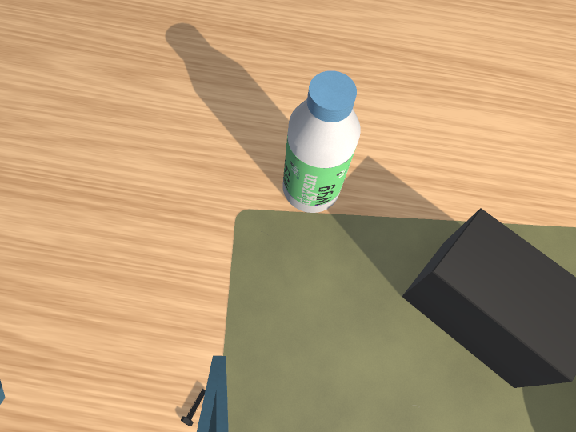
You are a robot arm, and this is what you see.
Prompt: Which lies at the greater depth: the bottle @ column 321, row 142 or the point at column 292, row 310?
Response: The point at column 292, row 310

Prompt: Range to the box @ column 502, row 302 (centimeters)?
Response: ~30.2 cm

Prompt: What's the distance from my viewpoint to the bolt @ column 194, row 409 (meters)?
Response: ~0.329 m

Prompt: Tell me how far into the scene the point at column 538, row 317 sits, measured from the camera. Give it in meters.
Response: ~0.300 m

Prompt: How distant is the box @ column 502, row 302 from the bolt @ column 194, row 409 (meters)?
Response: ~0.223 m

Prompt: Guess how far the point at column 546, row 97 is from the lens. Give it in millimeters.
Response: ~464 mm

